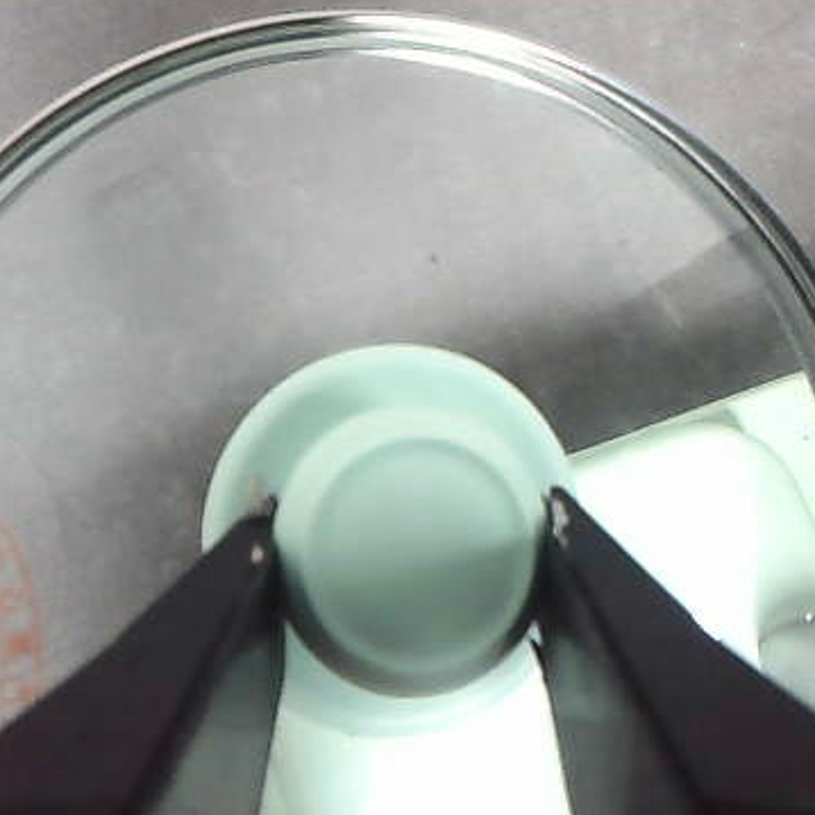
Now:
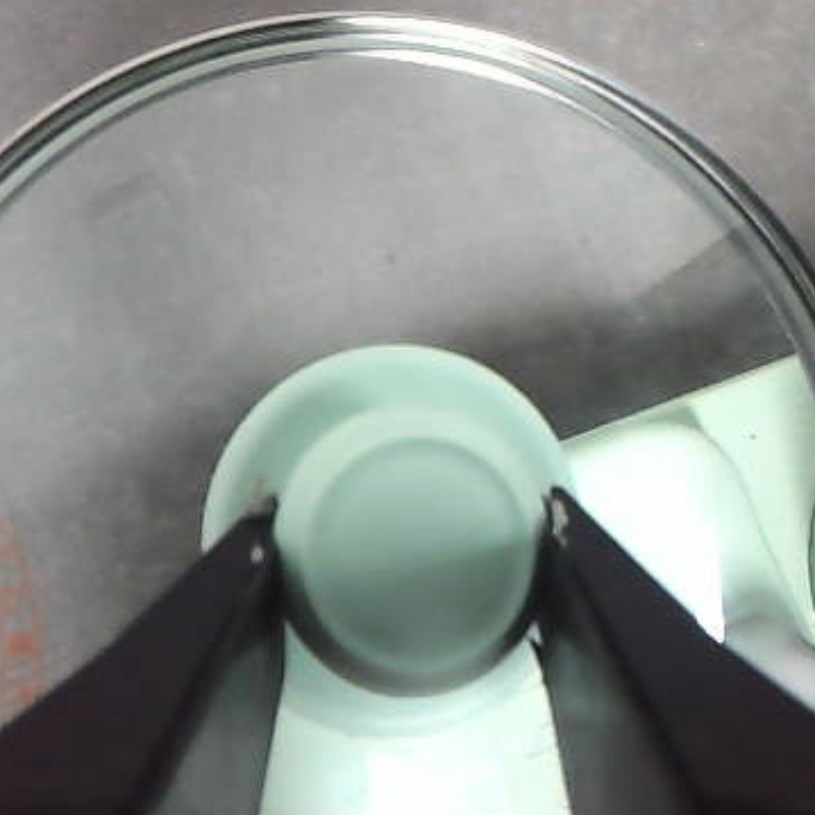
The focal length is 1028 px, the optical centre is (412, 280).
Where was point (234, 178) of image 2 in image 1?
[279, 178]
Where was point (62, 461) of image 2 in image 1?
[110, 459]
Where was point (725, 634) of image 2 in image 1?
[765, 635]
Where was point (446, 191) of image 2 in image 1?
[488, 192]
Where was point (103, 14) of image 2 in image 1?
[149, 16]
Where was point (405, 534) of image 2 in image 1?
moved
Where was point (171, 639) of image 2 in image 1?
on the gripper
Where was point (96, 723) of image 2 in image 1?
on the gripper
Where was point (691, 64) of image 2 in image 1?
[732, 65]
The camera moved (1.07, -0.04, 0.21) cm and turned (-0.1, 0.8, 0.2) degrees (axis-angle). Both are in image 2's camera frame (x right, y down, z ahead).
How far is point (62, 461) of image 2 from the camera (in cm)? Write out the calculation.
Match in image 1: (110, 459)
Lens distortion: small
Corrected for the turn = (110, 459) rotated by (0.1, -0.8, -0.2) degrees = (95, 459)
Shift in x = 95 - 62 = 33 px
Pixels from centre = 95 - 412 = -317 px
Depth = (focal length × move right - pixels from centre × move ahead) / shift = (1028 × 1.07 - (-317) × 0.21) / 33 = (1099.96 - (-66.57)) / 33 = 1166.53 / 33 = 35.3 cm
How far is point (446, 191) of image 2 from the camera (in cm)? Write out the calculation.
Match in image 1: (488, 192)
Lens distortion: small
Corrected for the turn = (488, 192) rotated by (0.1, -0.8, -0.2) degrees = (473, 190)
Shift in x = 473 - 446 = 27 px
Pixels from centre = 473 - 412 = 61 px
Depth = (focal length × move right - pixels from centre × move ahead) / shift = (1028 × 1.07 - 61 × 0.21) / 27 = (1099.96 - 12.81) / 27 = 1087.15 / 27 = 40.3 cm
